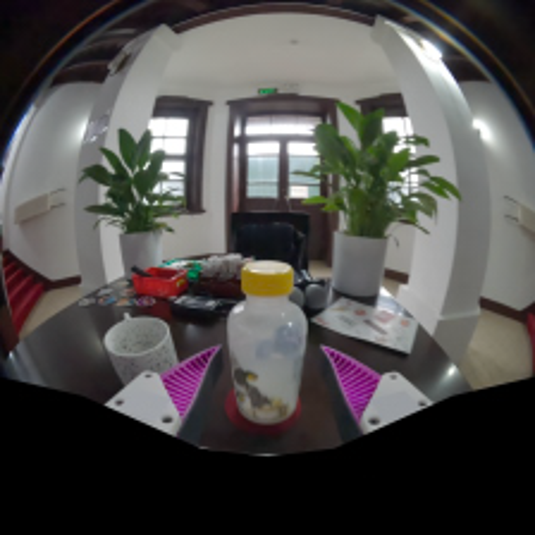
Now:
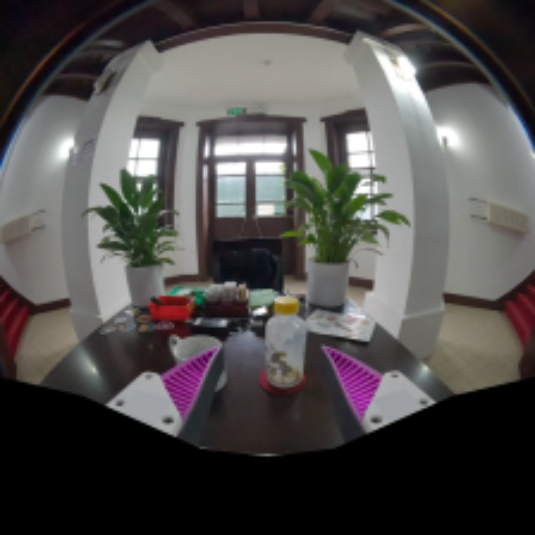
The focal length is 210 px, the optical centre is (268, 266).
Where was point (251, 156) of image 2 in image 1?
[285, 136]
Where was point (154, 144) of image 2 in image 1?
[182, 123]
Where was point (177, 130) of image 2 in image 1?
[206, 109]
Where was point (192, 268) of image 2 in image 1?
[219, 247]
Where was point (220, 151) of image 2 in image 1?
[252, 131]
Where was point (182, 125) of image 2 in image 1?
[211, 104]
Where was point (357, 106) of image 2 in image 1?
[392, 90]
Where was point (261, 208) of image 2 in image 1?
[294, 190]
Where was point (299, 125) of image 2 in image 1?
[333, 106]
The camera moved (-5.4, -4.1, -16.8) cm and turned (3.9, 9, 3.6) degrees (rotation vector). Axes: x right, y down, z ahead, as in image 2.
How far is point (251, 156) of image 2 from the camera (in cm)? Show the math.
In image 1: (285, 136)
Lens distortion: too large to triangulate
Depth ≈ 348.2 cm
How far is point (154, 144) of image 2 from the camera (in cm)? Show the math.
In image 1: (182, 123)
Lens distortion: too large to triangulate
Depth ≈ 289.5 cm
